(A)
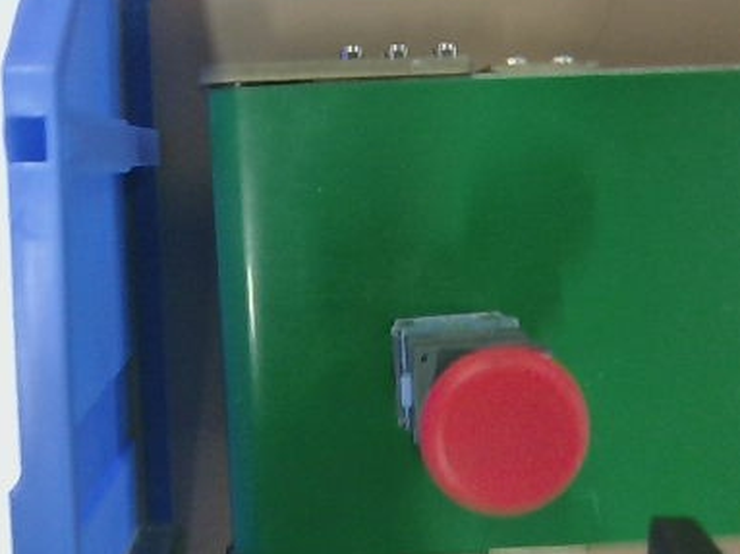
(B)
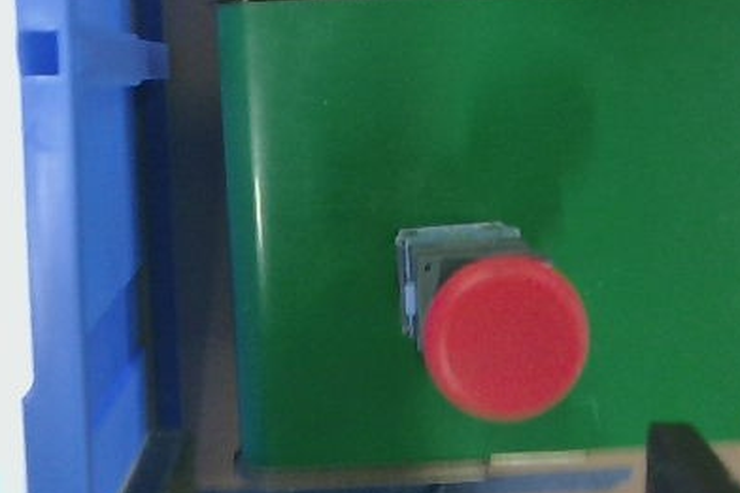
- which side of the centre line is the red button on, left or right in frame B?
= right
